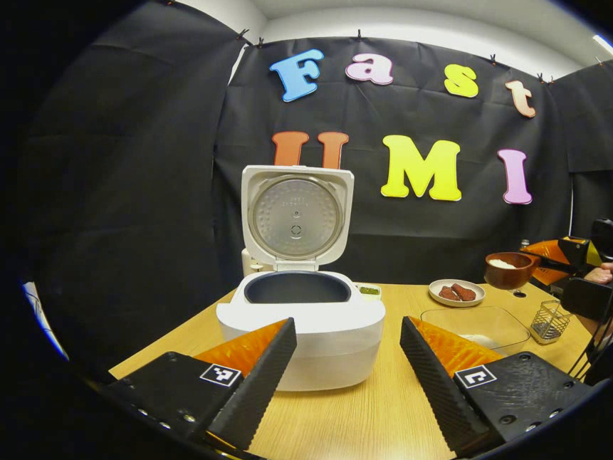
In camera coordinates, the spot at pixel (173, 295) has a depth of 72.1 cm.
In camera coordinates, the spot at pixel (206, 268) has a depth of 85.6 cm.
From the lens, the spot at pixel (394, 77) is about 71.3 cm away.
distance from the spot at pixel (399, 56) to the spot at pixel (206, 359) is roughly 123.1 cm
